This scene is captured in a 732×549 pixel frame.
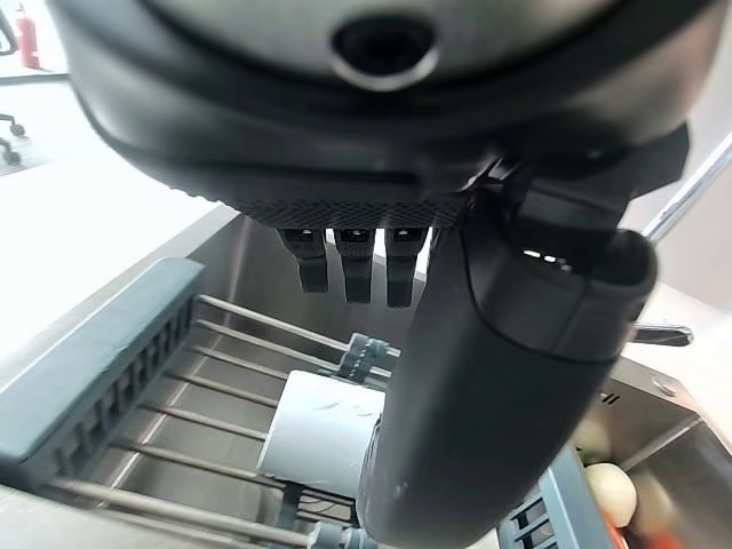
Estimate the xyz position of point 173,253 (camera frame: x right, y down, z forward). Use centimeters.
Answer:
(-15.9, -2.7, 26.3)

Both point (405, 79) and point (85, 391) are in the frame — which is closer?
point (405, 79)

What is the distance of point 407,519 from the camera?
83 millimetres

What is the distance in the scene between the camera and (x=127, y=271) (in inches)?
9.07

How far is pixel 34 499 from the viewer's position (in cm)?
13.4

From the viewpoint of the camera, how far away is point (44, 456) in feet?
0.476

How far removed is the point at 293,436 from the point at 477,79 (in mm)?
209

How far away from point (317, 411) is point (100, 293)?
0.493ft

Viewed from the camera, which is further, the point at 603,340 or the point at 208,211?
the point at 208,211

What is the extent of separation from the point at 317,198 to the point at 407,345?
0.122 ft

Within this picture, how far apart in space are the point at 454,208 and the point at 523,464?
2.08 inches

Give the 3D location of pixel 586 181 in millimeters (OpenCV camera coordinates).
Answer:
(31, -17, 54)

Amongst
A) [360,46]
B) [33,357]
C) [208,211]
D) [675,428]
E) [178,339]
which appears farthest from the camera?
[675,428]

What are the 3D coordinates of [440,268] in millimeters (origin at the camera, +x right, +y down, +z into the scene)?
(11, -4, 68)

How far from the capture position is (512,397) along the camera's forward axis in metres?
0.062

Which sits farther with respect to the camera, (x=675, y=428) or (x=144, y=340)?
(x=675, y=428)

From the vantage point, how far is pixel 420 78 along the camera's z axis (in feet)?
0.153

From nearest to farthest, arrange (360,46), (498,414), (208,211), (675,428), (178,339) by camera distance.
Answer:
(360,46)
(498,414)
(178,339)
(208,211)
(675,428)

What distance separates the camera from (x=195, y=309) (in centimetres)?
26.7

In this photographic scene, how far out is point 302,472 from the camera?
8.21 inches

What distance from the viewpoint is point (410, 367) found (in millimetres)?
74

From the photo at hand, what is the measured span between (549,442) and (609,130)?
5.3 cm

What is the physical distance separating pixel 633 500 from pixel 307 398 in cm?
48.0
